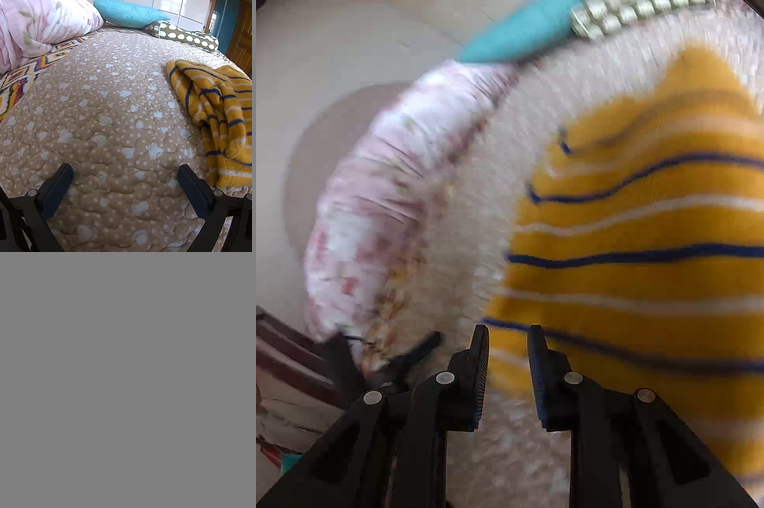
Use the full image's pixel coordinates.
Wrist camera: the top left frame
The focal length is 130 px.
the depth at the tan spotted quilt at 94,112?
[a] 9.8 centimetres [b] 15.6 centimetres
b
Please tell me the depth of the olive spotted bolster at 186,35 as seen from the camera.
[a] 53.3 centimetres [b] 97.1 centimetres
a
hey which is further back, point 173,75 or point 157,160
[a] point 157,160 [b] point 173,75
b
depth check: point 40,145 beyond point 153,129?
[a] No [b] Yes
a
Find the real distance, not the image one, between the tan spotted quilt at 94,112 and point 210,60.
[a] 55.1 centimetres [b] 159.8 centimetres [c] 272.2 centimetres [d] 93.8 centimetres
a
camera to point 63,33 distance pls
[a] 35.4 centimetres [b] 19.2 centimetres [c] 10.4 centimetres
a
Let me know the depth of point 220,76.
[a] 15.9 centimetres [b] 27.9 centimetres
a
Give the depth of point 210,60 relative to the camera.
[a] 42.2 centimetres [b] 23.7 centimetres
a
